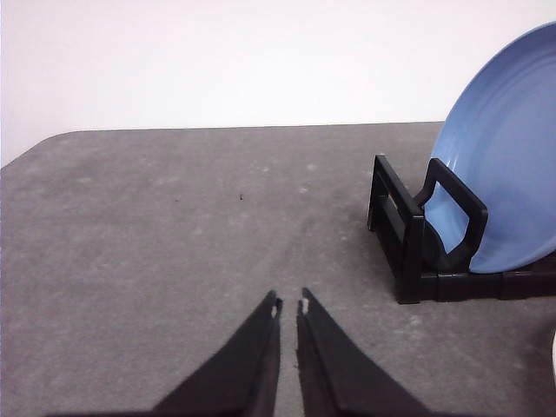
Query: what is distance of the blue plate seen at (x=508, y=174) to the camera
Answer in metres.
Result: Roughly 0.335 m.
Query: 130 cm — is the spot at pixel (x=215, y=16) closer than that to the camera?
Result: Yes.
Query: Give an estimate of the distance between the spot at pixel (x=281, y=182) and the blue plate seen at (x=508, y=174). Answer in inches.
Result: Roughly 10.5 in in a straight line.
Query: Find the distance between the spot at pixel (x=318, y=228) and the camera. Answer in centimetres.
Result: Close to 41.5 cm.
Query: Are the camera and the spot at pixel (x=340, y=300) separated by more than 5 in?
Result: Yes.
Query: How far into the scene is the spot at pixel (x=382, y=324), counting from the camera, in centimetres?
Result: About 29.3 cm from the camera.
